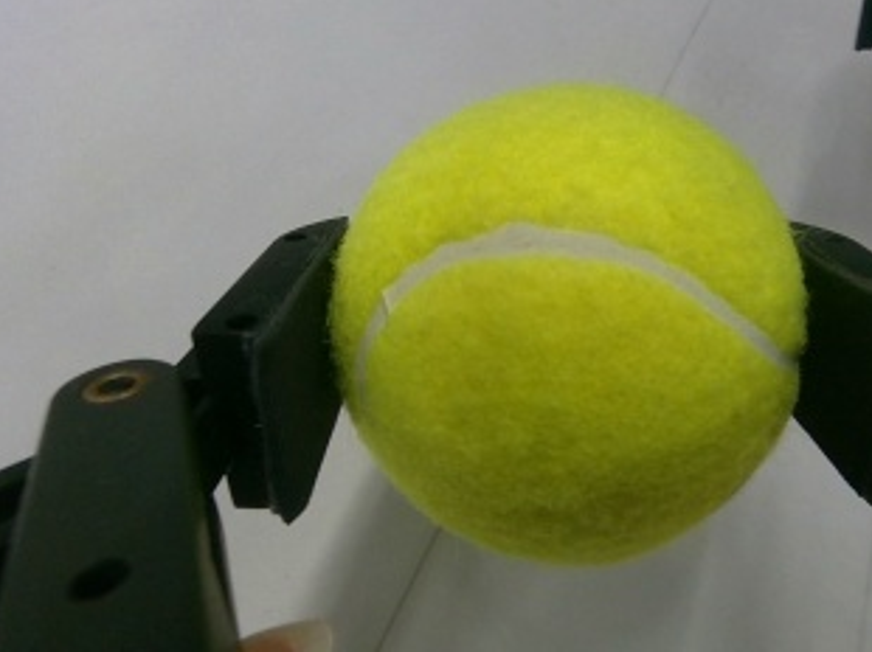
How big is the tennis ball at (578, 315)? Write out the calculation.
Real span ≈ 5.2 cm
Edges: (372, 453), (765, 191)
Span in pixels = √((765 − 372)² + (453 − 191)²) = 472 px
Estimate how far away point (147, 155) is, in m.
0.161
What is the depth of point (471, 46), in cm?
20.3
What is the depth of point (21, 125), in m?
0.159
